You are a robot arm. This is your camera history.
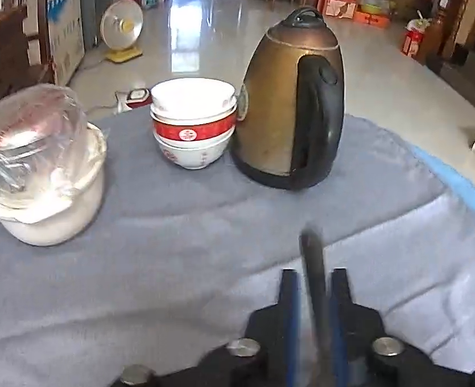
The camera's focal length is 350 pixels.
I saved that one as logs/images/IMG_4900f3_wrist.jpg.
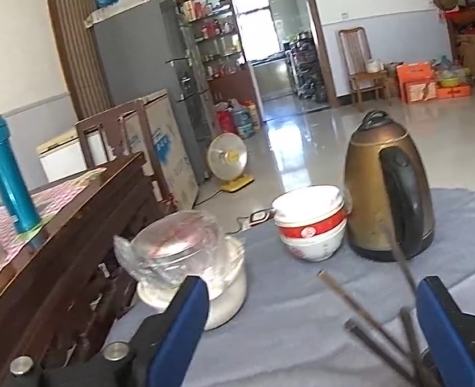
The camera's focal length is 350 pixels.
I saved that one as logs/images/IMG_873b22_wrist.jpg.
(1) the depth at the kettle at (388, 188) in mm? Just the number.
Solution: 469
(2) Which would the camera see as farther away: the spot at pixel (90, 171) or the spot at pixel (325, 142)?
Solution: spot at pixel (325, 142)
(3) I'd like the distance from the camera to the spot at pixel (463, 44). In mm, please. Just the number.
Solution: 3786
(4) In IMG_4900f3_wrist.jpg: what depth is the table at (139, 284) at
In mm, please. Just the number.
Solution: 367
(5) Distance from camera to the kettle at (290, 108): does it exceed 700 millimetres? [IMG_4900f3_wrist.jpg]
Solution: No
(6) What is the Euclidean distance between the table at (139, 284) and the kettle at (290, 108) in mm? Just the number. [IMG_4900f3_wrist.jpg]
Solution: 268
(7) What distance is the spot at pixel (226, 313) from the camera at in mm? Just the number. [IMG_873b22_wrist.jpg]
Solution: 517
